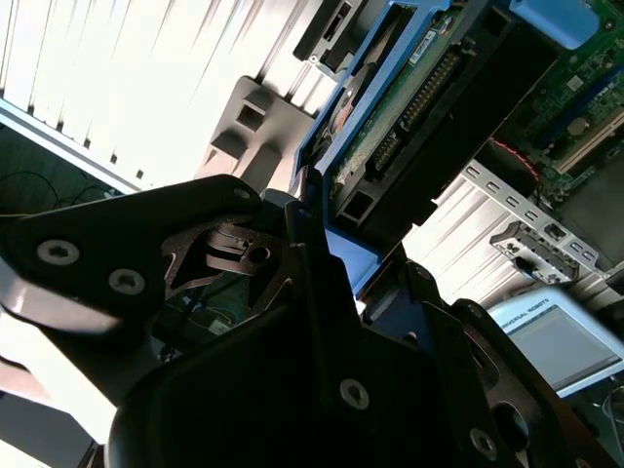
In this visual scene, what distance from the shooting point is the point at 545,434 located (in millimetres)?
93

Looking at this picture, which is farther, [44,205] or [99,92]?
[44,205]

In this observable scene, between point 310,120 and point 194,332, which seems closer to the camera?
point 310,120

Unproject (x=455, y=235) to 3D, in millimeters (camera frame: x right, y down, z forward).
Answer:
(202, 5, 537)

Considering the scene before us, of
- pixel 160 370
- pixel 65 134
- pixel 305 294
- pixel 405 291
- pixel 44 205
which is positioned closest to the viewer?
pixel 160 370

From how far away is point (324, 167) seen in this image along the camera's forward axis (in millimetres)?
160

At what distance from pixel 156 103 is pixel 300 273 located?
472mm

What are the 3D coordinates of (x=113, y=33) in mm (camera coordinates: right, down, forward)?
(-231, -232, 446)

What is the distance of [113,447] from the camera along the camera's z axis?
0.053m

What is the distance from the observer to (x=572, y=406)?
186.6cm

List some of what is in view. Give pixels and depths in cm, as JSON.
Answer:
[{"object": "disk", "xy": [390, 126], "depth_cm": 12.1}]

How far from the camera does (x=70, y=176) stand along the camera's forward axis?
60.56 inches

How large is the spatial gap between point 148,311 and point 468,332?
0.312 ft

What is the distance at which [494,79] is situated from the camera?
0.105 meters

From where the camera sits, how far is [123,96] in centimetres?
48.5

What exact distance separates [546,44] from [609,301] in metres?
0.613

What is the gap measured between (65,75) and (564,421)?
1.924ft

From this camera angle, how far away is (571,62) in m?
0.390
